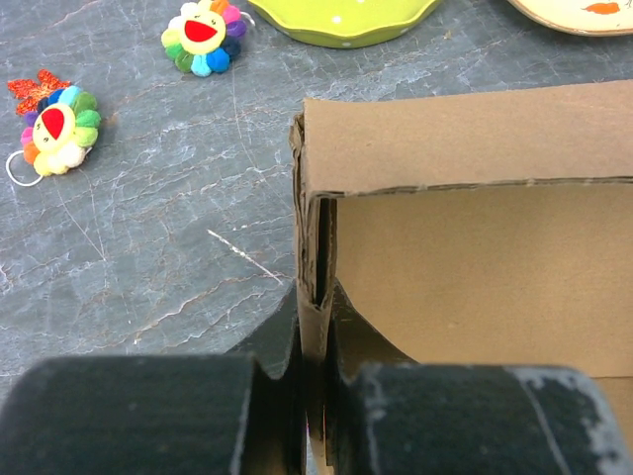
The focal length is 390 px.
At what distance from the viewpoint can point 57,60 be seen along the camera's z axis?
1.108ft

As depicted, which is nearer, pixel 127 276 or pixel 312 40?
pixel 127 276

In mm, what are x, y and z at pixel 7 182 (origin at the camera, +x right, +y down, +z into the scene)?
(-245, -44, 298)

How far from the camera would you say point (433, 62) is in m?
0.312

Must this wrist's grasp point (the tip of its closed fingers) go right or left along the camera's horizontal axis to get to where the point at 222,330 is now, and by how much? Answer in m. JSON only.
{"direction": "left", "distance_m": 0.063}

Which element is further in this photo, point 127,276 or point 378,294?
point 127,276

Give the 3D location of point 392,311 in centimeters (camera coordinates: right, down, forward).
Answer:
(3.2, 3.3, 18.0)

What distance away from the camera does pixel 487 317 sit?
0.184 m

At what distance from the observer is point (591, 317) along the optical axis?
0.187 m

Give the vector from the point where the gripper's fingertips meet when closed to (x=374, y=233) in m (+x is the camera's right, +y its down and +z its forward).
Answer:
(0.023, -0.021, 0.011)

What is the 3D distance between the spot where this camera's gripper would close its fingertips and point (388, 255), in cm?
3.6

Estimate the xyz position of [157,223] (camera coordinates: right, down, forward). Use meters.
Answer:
(-0.118, -0.011, 0.278)

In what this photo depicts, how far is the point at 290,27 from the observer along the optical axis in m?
0.306

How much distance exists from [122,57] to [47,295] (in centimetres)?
20.9

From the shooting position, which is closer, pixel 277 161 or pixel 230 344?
pixel 230 344

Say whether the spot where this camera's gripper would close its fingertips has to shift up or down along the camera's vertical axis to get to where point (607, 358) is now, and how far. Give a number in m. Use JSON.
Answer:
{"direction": "down", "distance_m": 0.045}

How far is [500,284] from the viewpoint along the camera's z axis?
0.578 ft

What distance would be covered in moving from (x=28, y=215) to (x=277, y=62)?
0.743ft

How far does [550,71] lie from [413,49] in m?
0.108

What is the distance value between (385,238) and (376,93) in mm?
183

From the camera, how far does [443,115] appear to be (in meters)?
0.099

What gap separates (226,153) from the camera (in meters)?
0.295

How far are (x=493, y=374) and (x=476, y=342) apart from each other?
17.6 cm

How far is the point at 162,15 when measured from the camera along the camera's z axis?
349 mm

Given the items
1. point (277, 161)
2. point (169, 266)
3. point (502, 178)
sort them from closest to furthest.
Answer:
point (502, 178), point (169, 266), point (277, 161)

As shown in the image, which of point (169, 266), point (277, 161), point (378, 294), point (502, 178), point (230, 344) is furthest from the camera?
point (277, 161)

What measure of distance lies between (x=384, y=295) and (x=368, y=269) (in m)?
0.017
